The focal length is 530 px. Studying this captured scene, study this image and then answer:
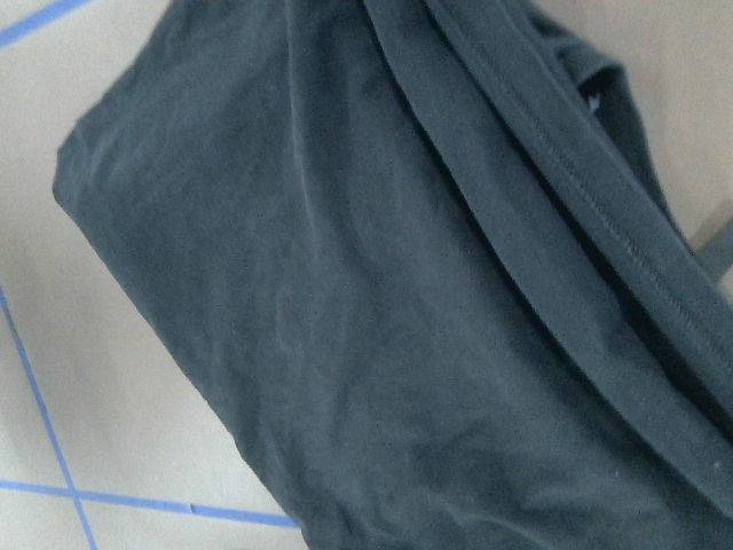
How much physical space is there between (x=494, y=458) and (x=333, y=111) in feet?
0.691

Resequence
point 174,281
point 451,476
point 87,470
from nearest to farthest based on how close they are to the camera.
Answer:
point 451,476, point 174,281, point 87,470

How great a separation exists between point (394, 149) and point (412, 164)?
0.49 inches

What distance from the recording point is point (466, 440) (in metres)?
0.307

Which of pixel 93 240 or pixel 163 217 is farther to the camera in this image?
pixel 93 240

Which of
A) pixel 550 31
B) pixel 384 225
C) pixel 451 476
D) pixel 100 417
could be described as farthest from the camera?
pixel 100 417

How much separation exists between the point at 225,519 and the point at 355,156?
329 millimetres

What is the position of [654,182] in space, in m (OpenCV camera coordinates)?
(0.129, -0.041, 0.238)

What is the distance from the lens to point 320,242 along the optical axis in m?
0.301

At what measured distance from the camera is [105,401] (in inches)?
18.14

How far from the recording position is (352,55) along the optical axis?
0.262 m

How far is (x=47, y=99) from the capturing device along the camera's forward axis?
0.383 meters

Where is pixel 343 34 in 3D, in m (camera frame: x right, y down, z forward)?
(-0.012, -0.117, 0.260)

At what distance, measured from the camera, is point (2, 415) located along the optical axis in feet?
1.766

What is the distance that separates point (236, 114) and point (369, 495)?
25.5 centimetres

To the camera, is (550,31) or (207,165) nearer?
(550,31)

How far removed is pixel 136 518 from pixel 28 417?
0.495 feet

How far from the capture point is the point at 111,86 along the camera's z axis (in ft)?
1.125

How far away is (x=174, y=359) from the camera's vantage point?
15.75 inches

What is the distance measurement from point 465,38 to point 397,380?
0.190 meters

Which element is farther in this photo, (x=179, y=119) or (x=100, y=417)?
(x=100, y=417)

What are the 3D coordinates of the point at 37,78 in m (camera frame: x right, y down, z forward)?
(-0.239, -0.141, 0.381)

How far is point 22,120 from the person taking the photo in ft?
1.312
